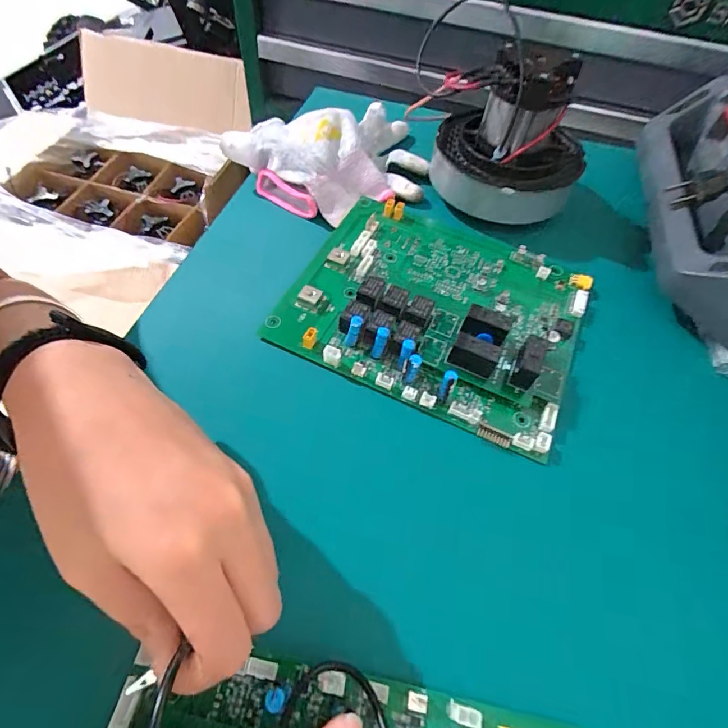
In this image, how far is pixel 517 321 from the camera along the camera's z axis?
12.27 inches

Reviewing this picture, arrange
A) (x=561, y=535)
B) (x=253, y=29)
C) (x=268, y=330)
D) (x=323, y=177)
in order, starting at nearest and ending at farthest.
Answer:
(x=561, y=535), (x=268, y=330), (x=323, y=177), (x=253, y=29)

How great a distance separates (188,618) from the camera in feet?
0.44

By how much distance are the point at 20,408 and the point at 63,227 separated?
90.3 centimetres

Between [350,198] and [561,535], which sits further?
[350,198]

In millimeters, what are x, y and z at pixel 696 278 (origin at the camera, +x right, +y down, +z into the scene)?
(228, -59, 291)

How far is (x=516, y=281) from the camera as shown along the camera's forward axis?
330mm

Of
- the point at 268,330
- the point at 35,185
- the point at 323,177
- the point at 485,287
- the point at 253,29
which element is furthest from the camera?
the point at 35,185

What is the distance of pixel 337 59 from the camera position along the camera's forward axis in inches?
21.41

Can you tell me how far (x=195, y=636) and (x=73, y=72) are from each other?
1878 mm

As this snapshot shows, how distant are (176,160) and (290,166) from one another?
88.5cm

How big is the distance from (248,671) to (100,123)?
1.29 meters

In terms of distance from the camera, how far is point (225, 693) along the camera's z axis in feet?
0.60

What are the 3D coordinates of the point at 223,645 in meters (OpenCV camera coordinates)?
(-0.048, 0.096, 0.143)

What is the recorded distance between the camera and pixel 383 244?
342 mm

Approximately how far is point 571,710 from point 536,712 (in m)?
0.02

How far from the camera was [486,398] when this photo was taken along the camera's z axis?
272 millimetres

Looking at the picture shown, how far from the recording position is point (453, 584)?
229 mm

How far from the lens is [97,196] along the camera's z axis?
93.5cm

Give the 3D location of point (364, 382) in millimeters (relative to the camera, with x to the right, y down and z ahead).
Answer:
(0, 12, 274)

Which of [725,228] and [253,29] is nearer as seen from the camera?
[725,228]

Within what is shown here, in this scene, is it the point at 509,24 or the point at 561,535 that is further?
the point at 509,24

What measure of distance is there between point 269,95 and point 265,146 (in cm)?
36.3
